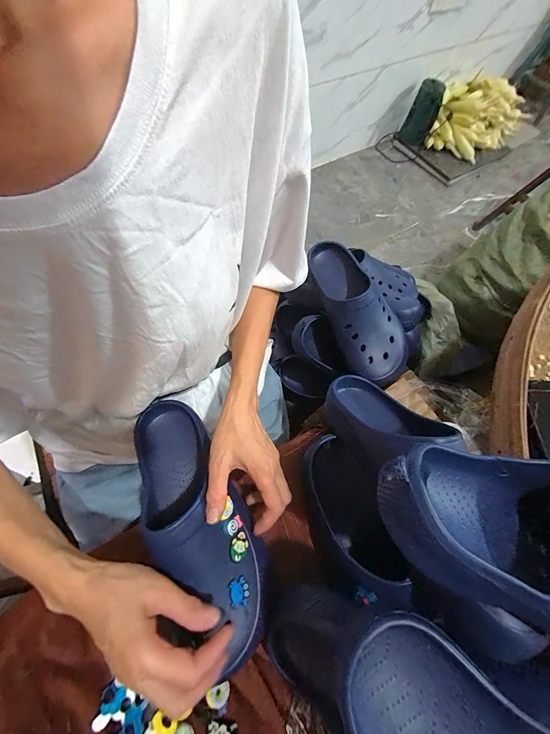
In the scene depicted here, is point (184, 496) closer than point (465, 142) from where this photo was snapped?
Yes

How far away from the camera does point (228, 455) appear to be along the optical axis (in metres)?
0.312

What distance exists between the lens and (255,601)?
303 millimetres

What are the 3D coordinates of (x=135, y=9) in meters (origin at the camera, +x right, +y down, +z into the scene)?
(-0.063, -0.161, 0.134)

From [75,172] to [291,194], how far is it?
0.190m

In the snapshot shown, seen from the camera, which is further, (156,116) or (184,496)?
(184,496)

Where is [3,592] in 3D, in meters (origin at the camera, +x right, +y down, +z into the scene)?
(-0.566, 0.471, 0.623)

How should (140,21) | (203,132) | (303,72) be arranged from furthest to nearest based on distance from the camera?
(303,72) > (203,132) > (140,21)

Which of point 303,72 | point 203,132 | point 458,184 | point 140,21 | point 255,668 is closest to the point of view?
point 140,21

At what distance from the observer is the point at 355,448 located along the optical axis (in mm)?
356

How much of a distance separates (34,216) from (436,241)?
1.929m

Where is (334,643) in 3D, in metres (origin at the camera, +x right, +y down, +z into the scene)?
(0.059, 0.271, 0.292)

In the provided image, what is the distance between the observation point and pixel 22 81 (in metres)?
0.120

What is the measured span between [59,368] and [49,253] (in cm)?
12.5

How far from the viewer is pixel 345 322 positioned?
471 mm

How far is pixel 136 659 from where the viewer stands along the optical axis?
21.7cm

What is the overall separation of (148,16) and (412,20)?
7.981 ft

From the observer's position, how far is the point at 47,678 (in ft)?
1.011

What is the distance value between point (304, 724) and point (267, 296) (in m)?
0.472

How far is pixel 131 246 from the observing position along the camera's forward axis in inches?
7.18

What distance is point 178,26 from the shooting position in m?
0.145

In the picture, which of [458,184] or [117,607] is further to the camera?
[458,184]

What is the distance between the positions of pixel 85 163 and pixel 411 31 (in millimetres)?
2499
